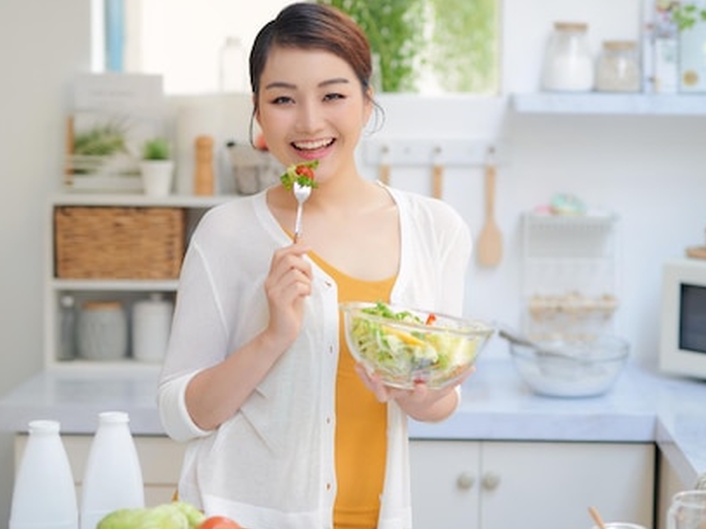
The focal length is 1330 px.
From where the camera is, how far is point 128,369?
3.38 m

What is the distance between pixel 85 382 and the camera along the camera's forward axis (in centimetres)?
323

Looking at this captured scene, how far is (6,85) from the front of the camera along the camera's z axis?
3.50 meters

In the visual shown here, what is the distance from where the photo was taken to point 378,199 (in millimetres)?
2089

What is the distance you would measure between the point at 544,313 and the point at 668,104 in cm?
63

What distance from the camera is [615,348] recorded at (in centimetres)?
310

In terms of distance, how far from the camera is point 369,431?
200cm

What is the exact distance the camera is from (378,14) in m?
3.49

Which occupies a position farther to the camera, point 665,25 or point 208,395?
point 665,25

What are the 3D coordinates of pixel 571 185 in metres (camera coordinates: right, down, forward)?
(0.58, -0.21, 3.49)

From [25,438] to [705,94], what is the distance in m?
1.84

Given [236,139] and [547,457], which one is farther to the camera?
[236,139]

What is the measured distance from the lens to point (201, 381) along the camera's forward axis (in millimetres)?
1927

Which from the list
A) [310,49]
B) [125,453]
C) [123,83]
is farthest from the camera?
[123,83]

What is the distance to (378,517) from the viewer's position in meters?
2.00

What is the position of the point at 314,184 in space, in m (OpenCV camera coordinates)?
(-0.06, -0.12, 1.93)

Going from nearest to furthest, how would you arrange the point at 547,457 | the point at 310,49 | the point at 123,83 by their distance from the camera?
the point at 310,49, the point at 547,457, the point at 123,83

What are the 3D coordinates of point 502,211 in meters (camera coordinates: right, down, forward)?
(0.40, -0.14, 3.51)

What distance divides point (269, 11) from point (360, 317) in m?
2.05

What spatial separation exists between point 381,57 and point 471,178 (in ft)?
1.32

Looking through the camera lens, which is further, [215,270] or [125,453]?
[215,270]

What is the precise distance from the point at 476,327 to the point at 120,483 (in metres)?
0.54

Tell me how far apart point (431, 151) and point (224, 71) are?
0.61 metres
